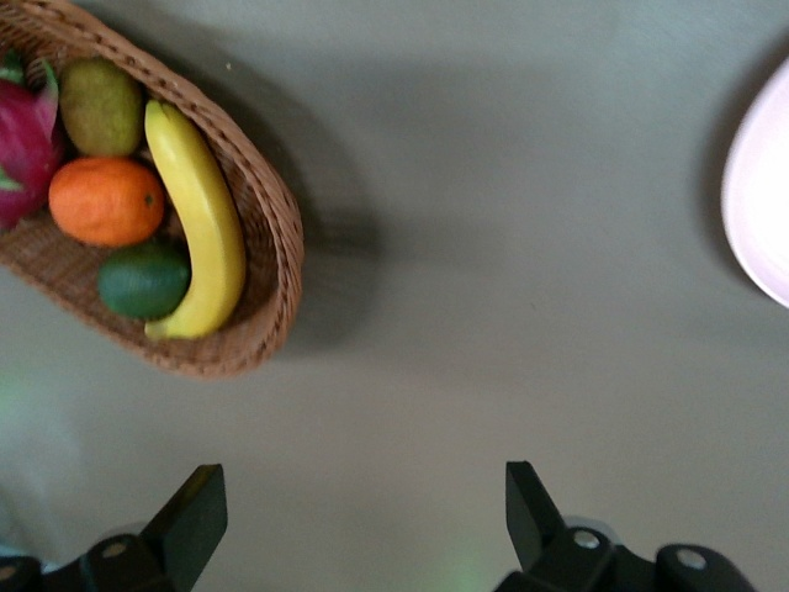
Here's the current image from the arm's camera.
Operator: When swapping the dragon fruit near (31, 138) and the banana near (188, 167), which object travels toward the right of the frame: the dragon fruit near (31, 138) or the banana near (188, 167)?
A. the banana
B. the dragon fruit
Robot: B.
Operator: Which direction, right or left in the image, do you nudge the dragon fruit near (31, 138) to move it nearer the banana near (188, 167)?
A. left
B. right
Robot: B.
